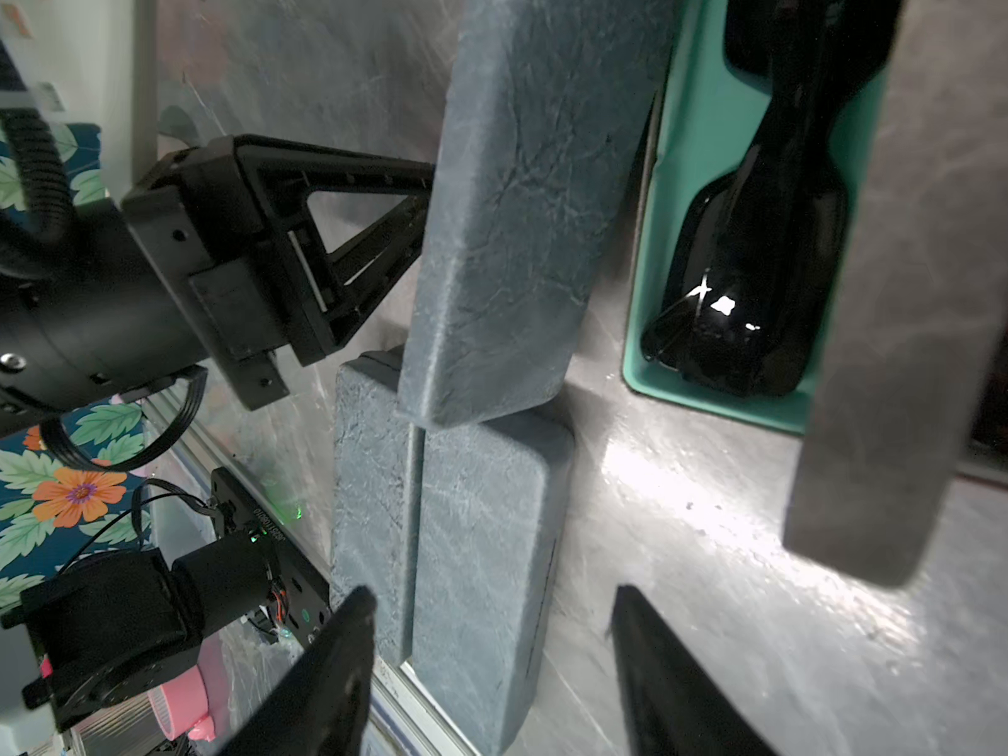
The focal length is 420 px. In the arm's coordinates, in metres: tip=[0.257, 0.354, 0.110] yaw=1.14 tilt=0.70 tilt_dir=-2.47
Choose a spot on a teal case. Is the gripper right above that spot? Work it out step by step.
Teal case: at (712, 111)
Where the gripper would land: (625, 467)
Gap right in the picture ≈ 0.022 m
Gap up in the picture ≈ 0.119 m
Picture right, in the arm's axes = (cos(yaw), sin(yaw)) = (cos(1.14), sin(1.14)) = (0.418, 0.909)
Picture up, in the arm's axes = (-sin(yaw), cos(yaw)) = (-0.909, 0.418)
Move = gap right × picture right + gap up × picture up = 0.022 × (0.418, 0.909) + 0.119 × (-0.909, 0.418) = (-0.099, 0.070) m
Target = tip + move = (0.257, 0.354) + (-0.099, 0.070) = (0.158, 0.424) m
Length of the move = √((-0.099)² + 0.070²) = 0.121 m
Lined up (within 0.02 m)? 0.121 ≥ 0.02, so no
